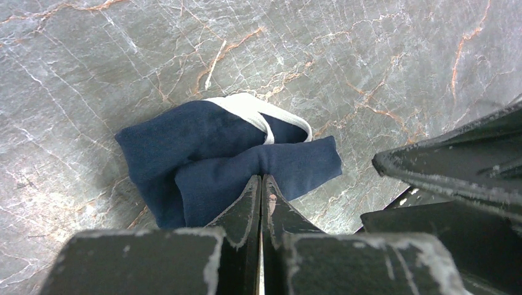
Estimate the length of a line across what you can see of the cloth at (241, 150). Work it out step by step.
Real span ≈ 11.5 cm
Edge pixels: (134, 182), (310, 130)
Span in the image = √((310 − 134)² + (182 − 130)²) = 184 px
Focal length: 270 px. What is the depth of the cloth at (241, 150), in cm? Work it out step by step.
Depth = focal length × real span ÷ span in the image = 270 × 11.5 ÷ 184 = 16.9 cm
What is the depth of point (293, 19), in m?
0.190
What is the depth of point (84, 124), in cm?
12.7
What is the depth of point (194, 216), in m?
0.139
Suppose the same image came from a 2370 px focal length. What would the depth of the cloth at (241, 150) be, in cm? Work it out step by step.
Depth = focal length × real span ÷ span in the image = 2370 × 11.5 ÷ 184 = 148.1 cm
